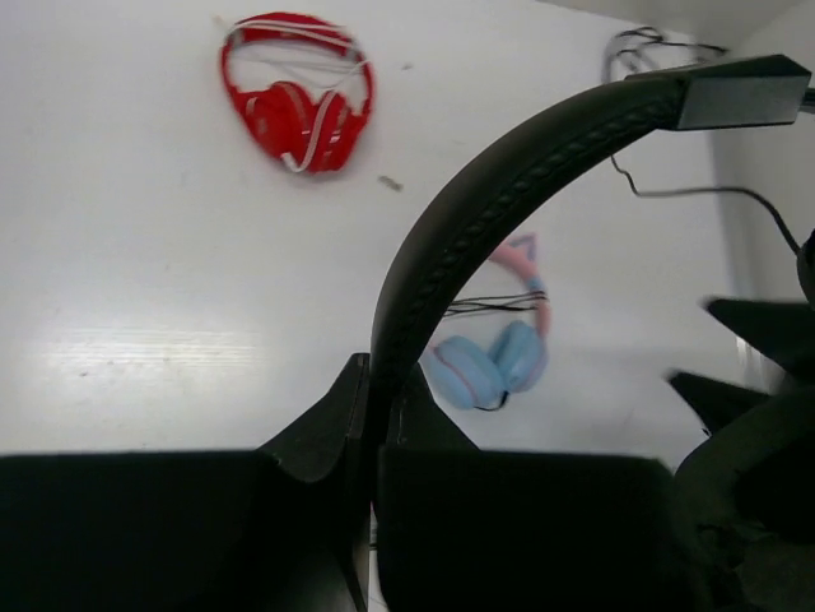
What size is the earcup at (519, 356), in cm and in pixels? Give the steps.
True size ≈ 7.1 cm
Edge pixels: (504, 328), (534, 383)
Size in pixels = √((534 − 504)² + (383 − 328)²) = 63 px
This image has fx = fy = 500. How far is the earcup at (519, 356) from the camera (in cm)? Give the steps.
Distance = focal length × true size ÷ size in pixels = 500 × 7.1 ÷ 63 = 56.3 cm
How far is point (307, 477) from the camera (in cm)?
6.3
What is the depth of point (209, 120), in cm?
56.8
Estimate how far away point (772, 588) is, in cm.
14.0
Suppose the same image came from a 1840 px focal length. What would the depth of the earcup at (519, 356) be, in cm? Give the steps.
Distance = focal length × true size ÷ size in pixels = 1840 × 7.1 ÷ 63 = 207.4 cm
